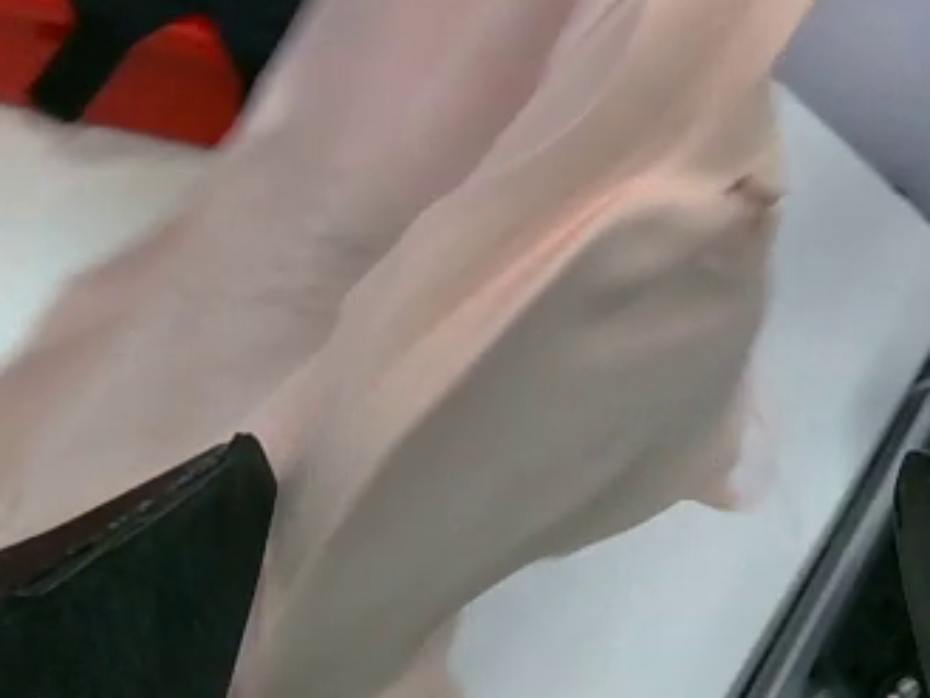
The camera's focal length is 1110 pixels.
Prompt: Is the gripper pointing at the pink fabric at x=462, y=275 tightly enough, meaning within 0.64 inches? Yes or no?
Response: no

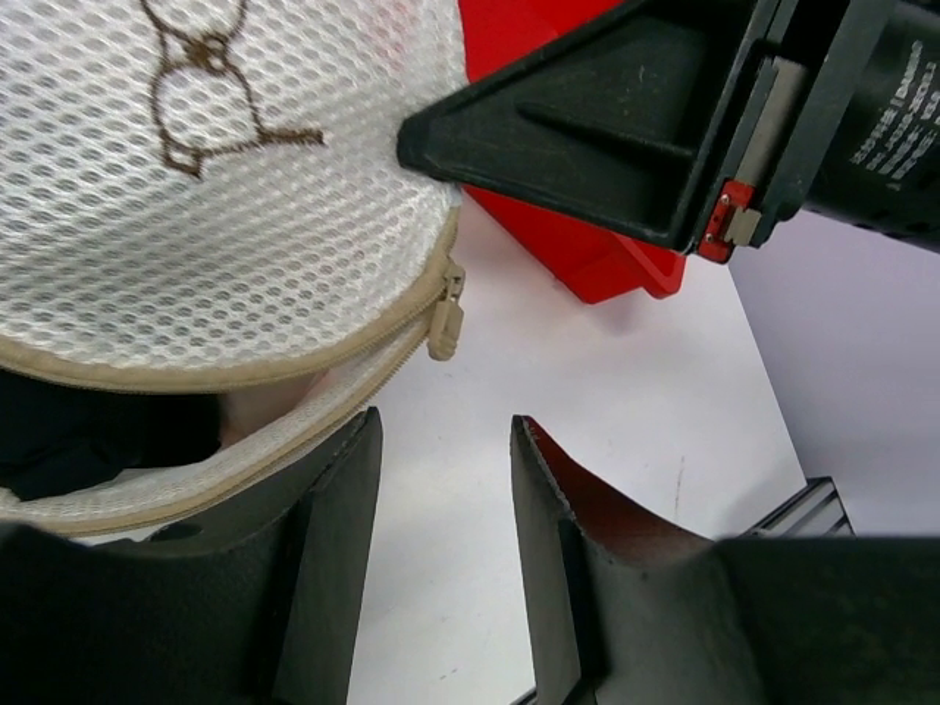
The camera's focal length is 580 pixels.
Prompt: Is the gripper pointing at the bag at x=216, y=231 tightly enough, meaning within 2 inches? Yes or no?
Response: no

